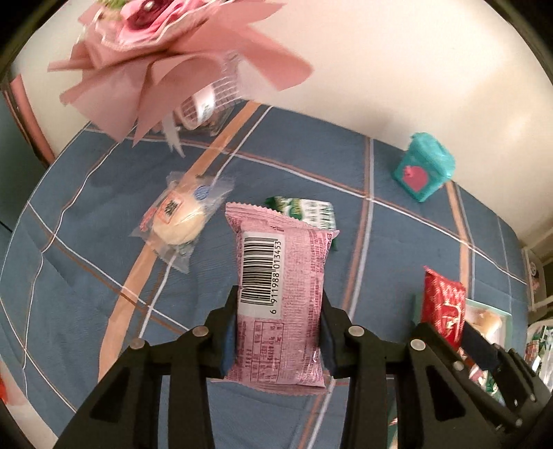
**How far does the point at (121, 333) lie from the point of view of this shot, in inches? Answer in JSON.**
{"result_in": 6.5}

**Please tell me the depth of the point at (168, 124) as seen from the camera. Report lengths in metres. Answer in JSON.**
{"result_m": 0.205}

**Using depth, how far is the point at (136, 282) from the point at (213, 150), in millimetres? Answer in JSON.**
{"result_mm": 204}

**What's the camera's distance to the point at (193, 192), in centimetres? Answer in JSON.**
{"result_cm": 19.2}

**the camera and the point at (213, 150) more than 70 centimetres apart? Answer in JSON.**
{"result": false}

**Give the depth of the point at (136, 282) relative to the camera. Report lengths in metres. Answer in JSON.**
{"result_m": 0.191}

